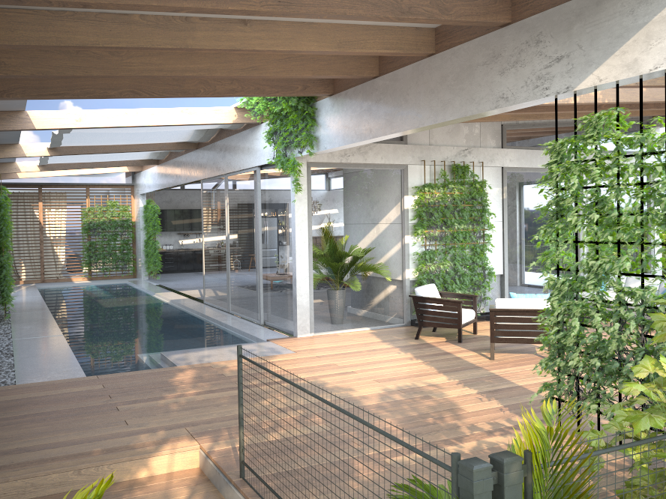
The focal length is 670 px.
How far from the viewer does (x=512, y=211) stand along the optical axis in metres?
11.9

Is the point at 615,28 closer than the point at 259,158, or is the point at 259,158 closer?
the point at 615,28

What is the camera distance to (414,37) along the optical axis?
21.4ft

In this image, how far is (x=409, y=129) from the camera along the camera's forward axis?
23.3 ft

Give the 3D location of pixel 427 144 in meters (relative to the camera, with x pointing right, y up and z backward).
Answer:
(1.57, 1.76, -11.03)

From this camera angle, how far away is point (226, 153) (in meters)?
12.9

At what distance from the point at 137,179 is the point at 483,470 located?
20569mm

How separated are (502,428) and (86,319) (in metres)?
9.75

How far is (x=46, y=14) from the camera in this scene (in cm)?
507

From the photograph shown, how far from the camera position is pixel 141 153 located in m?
17.1

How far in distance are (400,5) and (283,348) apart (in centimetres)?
541

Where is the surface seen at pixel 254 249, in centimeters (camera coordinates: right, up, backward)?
(-137, 1, -1168)

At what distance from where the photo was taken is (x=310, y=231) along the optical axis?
33.2 ft

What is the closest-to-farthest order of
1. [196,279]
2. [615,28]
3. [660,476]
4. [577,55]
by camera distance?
[660,476]
[615,28]
[577,55]
[196,279]

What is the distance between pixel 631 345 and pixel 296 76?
4361 millimetres

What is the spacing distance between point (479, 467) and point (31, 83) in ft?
21.8

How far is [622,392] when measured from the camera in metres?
2.70

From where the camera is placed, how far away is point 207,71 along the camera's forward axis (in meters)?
6.77

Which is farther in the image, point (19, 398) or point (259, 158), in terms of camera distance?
point (259, 158)

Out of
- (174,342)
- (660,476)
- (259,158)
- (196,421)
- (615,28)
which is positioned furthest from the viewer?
(259,158)

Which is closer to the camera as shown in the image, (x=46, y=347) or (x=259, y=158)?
(x=46, y=347)

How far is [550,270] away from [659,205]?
3.94 feet

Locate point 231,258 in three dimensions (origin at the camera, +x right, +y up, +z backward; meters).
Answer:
(-1.97, -0.18, -12.89)
